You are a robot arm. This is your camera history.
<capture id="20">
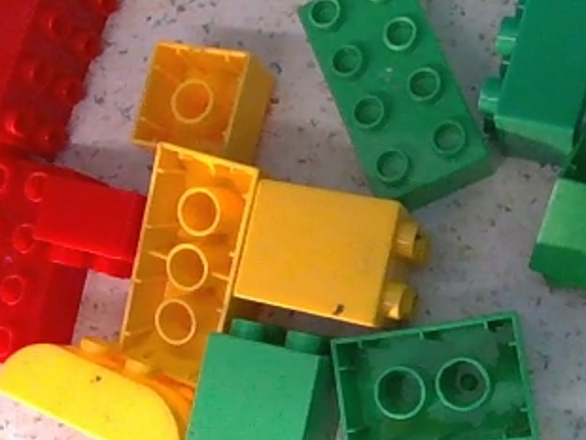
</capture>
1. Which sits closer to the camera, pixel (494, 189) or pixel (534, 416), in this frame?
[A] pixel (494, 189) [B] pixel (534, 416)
B
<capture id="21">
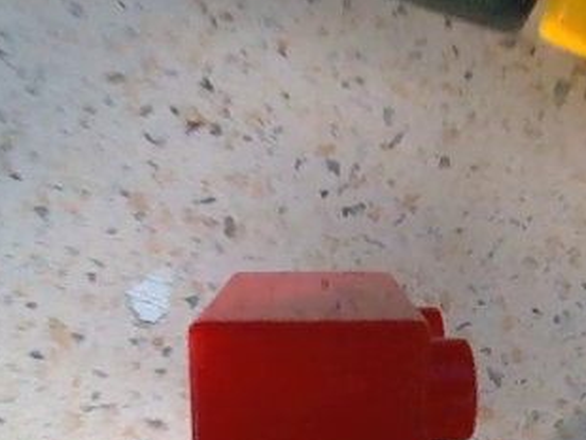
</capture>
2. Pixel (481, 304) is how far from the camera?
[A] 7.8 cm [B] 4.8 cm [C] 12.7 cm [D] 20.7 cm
C
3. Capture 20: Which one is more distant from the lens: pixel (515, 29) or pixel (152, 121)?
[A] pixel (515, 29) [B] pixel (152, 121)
B
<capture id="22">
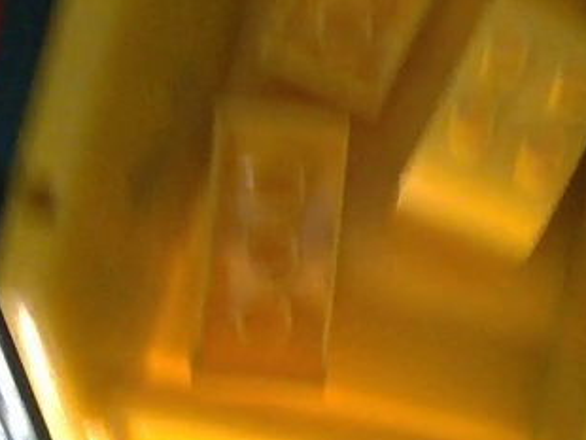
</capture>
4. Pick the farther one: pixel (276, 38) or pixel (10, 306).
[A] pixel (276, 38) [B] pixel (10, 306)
A
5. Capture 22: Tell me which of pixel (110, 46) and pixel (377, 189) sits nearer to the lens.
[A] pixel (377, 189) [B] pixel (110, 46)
B
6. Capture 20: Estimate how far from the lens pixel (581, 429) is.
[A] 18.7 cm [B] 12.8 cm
A
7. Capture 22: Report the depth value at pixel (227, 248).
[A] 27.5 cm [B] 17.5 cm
B
